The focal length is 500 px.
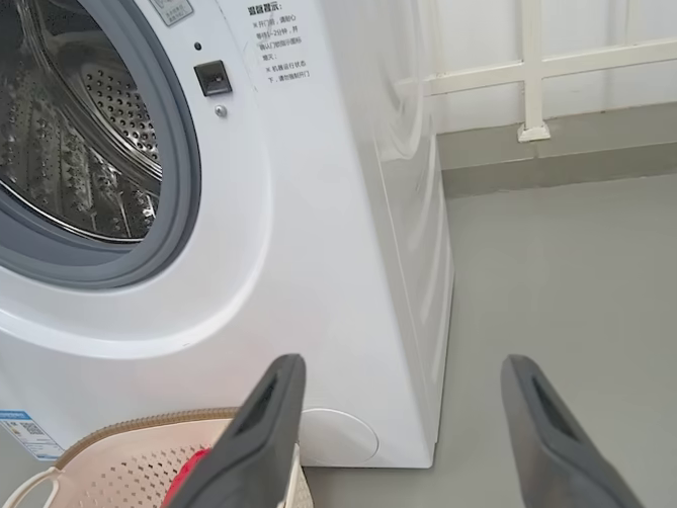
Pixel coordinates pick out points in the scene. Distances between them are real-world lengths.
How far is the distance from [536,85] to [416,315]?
2.529ft

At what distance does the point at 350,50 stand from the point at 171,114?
14.1 cm

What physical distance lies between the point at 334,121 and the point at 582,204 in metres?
0.772

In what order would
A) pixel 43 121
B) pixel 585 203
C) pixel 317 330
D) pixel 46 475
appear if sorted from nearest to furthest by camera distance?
pixel 317 330 < pixel 46 475 < pixel 43 121 < pixel 585 203

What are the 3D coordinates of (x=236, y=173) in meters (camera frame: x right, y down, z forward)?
(-0.080, -0.062, 0.405)

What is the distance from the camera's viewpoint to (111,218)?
0.710 m

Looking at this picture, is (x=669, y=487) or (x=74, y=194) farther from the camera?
(x=74, y=194)

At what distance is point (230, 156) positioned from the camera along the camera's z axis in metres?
0.398

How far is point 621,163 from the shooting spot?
3.260ft

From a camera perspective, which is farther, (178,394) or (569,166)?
(569,166)

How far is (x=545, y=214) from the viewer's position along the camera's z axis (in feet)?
3.129

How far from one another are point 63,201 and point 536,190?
33.84 inches

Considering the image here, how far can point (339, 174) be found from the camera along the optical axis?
1.187ft

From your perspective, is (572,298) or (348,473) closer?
(348,473)

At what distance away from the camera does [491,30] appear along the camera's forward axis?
108.0cm

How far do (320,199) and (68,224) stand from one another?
0.344 meters

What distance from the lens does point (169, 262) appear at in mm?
476

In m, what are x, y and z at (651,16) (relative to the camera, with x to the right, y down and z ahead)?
(0.652, -0.498, 1.004)

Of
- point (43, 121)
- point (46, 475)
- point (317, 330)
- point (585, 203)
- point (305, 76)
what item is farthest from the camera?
point (585, 203)

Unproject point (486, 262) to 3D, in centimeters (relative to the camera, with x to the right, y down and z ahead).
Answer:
(26.3, 1.6, 87.1)

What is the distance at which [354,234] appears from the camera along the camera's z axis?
387 mm

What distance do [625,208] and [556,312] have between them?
335 mm

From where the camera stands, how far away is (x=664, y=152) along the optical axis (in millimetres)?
960
